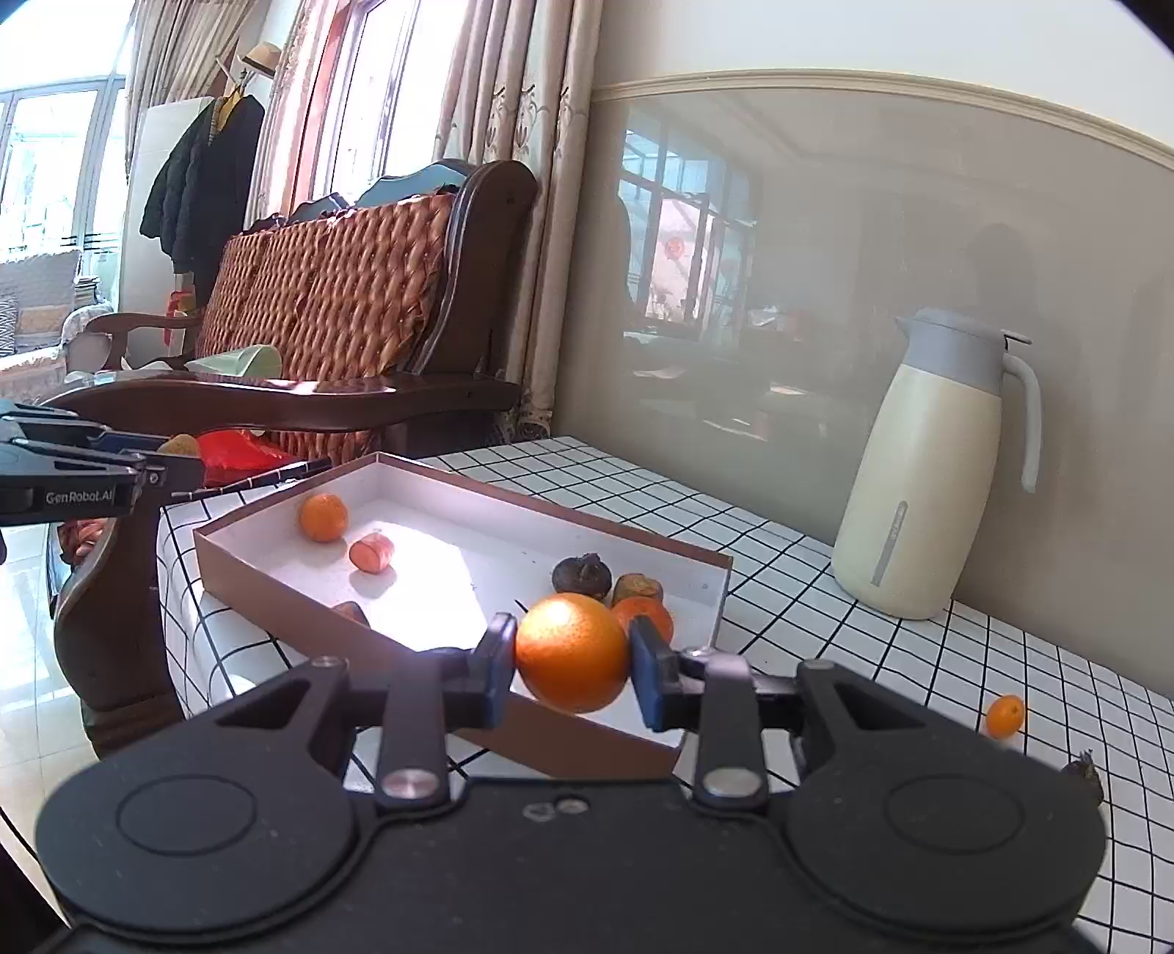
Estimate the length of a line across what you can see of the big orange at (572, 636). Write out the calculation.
Actual span ≈ 2.9 cm
Edges: (572, 594), (572, 713)
Span in pixels = 713 - 594 = 119 px
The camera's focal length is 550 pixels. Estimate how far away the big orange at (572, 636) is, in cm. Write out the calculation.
Distance from the camera = focal length × actual span / span in pixels = 550 × 2.9 / 119 = 13.4 cm
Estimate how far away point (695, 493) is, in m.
0.67
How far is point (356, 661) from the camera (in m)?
0.27
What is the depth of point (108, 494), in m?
0.16
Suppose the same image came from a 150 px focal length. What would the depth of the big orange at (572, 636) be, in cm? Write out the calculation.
Distance from the camera = focal length × actual span / span in pixels = 150 × 2.9 / 119 = 3.7 cm
